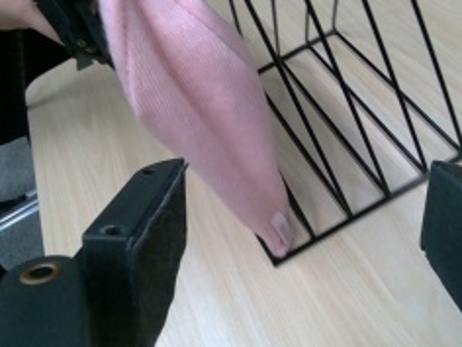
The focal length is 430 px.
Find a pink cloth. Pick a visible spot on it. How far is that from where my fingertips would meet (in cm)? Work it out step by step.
Where the fingertips would meet: pixel (297, 189), depth ≈ 11.2 cm
Pink cloth: pixel (192, 93), depth ≈ 21.3 cm
Forward = object depth - fingertip depth = 21.3 - 11.2 = 10.1 cm
Right of the fingertips ≈ -4.4 cm
Down from the fingertips ≈ -4.1 cm
Distance = √(forward² + right² + down²) = √(10.1² + (-4.4)² + (-4.1)²) = 11.8 cm
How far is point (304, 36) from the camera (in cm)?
40.4
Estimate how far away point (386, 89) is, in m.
0.358
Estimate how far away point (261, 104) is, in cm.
22.8
